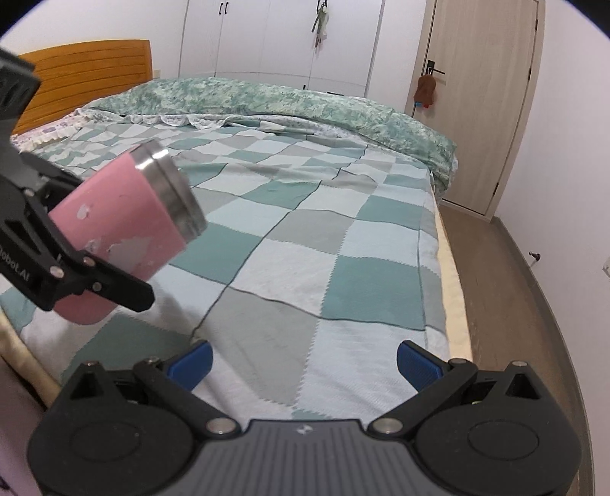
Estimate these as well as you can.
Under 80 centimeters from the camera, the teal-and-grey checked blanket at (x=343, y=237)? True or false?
true
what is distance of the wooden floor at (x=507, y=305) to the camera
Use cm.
about 116.0 centimeters
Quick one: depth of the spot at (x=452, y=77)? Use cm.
about 143.3 centimeters
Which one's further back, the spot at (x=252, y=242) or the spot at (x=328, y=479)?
the spot at (x=252, y=242)
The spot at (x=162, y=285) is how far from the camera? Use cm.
about 26.3 centimeters
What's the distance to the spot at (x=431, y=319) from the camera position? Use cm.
about 25.1 centimeters
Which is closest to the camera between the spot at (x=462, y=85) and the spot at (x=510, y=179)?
the spot at (x=462, y=85)
